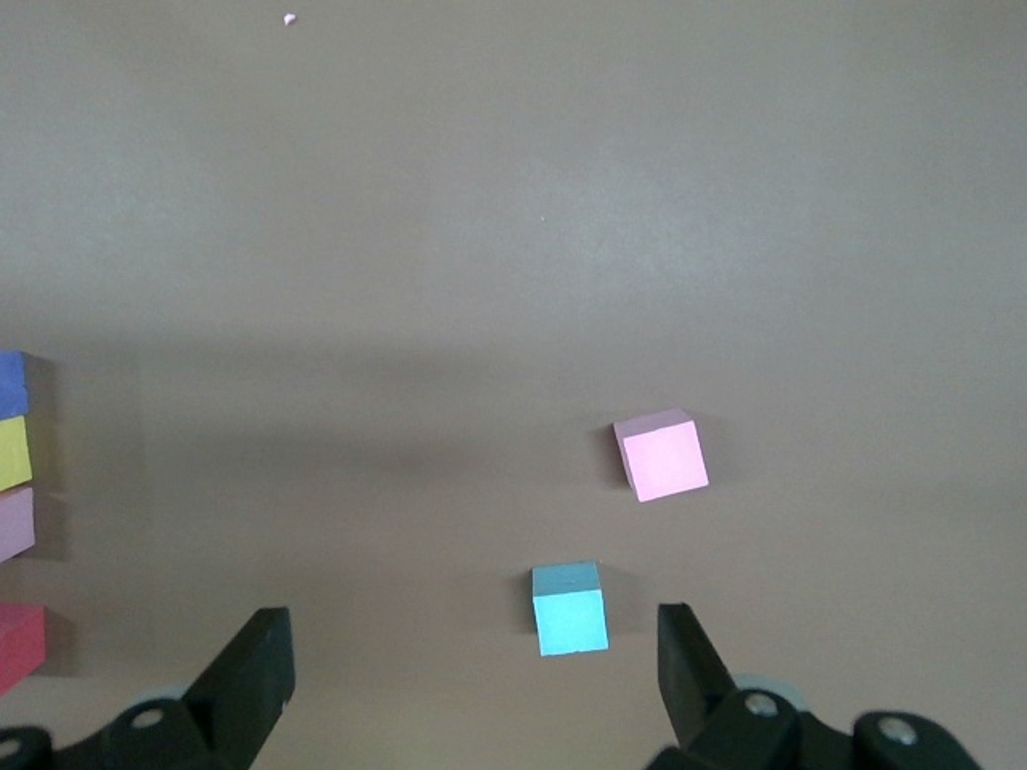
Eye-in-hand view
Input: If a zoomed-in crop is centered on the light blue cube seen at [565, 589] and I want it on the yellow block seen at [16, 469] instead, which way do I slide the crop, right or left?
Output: left
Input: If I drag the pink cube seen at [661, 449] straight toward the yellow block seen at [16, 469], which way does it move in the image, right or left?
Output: left
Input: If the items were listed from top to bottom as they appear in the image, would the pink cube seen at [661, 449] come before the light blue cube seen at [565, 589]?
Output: yes
